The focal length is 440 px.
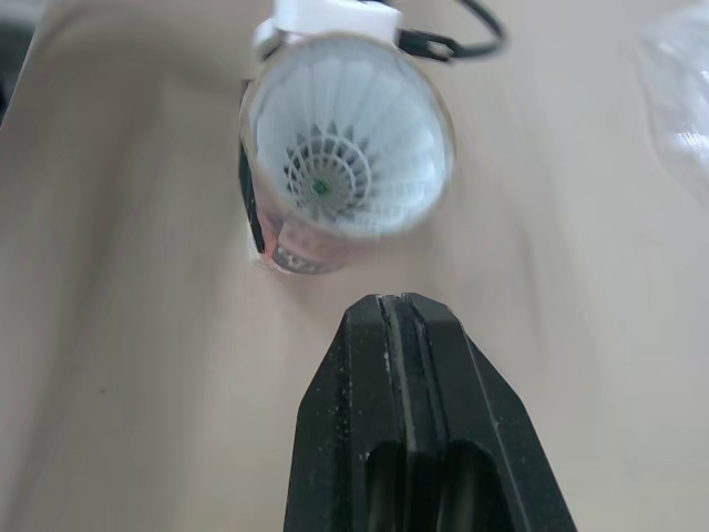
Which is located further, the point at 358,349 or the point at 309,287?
the point at 309,287

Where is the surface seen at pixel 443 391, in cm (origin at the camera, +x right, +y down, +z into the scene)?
(1.3, 1.8, 6.2)

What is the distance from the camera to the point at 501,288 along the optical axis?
30.3 cm

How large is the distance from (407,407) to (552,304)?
0.925 ft

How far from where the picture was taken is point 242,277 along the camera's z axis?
0.257 meters

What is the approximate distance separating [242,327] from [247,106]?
5.59 inches

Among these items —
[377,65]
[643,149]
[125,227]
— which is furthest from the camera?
[643,149]

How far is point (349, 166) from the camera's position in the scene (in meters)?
0.180

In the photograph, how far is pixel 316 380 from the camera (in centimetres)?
7.0

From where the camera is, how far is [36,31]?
0.292 meters

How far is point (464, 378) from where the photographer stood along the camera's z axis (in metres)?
0.065

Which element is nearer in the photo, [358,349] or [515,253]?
[358,349]

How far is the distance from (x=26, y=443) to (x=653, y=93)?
591 mm

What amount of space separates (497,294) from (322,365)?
0.249 metres

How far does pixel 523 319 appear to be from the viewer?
11.70 inches

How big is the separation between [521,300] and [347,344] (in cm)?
26.1

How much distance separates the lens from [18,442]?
0.645 feet

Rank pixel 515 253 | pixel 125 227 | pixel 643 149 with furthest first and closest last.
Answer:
pixel 643 149, pixel 515 253, pixel 125 227

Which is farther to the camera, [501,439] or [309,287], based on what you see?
[309,287]

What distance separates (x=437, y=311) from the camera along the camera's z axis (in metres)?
0.080

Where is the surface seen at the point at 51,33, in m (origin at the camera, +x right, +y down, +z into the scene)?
(-0.208, -0.160, 0.294)

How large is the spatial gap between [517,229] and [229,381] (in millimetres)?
233

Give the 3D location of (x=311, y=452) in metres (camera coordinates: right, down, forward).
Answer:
(-0.006, 0.025, 0.058)
